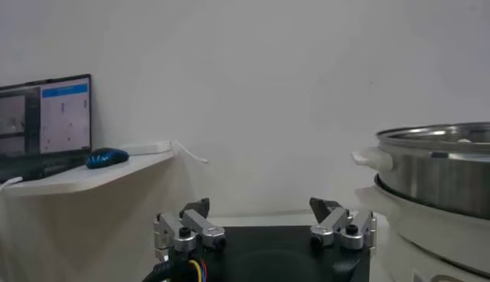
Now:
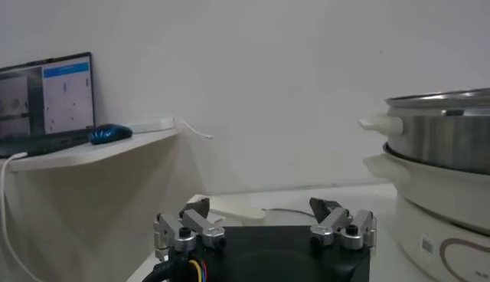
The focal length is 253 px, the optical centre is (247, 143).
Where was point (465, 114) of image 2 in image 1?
[449, 157]
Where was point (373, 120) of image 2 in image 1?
[364, 154]
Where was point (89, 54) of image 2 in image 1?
[89, 75]
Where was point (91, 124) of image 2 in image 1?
[87, 145]
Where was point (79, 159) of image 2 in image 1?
[76, 185]
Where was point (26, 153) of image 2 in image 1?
[21, 178]
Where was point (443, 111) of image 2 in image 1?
[429, 152]
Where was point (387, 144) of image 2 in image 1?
[378, 176]
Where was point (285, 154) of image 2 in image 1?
[280, 178]
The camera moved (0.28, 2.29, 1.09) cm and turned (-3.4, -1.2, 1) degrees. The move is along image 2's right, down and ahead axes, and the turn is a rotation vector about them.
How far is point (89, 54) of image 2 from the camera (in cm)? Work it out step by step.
Same point in image 1: (89, 75)
Lens distortion: small
With the camera's turn undone = (89, 75) rotated by (3.4, 1.2, -1) degrees = (92, 62)
Shift in y = 62 − 54 = 8 px, too small to triangulate
Estimated depth ≈ 69.6 cm
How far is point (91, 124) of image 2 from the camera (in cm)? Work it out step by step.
Same point in image 1: (87, 145)
Lens distortion: small
With the camera's turn undone = (87, 145) rotated by (3.4, 1.2, -1) degrees = (94, 133)
Shift in y = 133 − 124 = 9 px, too small to triangulate
Estimated depth ≈ 70.0 cm
